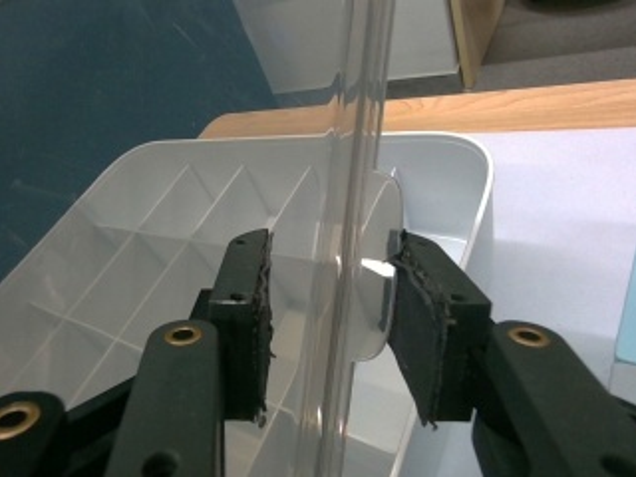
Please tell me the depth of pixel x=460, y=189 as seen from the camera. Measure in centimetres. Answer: 24.9
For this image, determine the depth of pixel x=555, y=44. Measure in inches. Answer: 55.4
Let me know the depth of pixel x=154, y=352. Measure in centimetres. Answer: 6.5
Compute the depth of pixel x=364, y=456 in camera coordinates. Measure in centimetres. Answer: 21.2
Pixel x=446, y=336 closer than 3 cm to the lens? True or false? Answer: false
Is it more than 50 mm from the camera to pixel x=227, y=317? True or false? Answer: true
